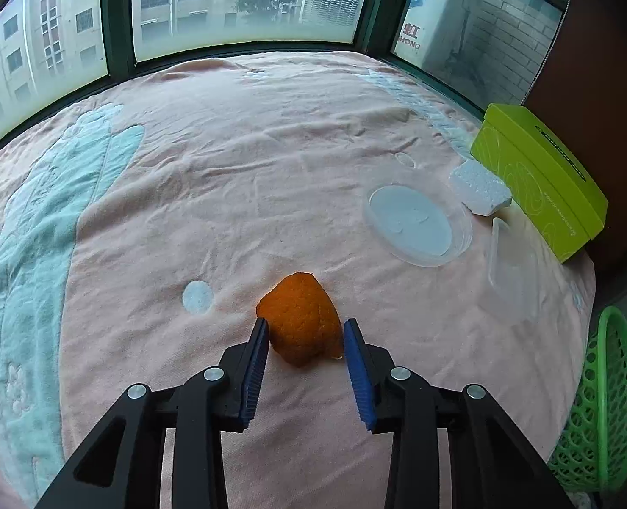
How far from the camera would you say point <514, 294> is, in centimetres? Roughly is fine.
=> 18 centimetres.
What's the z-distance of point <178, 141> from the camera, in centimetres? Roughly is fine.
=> 21 centimetres.
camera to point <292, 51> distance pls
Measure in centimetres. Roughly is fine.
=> 45 centimetres.
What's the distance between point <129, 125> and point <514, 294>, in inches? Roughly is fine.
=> 17 inches.
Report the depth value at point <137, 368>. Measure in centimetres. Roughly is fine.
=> 11 centimetres.
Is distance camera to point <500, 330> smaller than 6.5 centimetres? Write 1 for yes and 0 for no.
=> 0
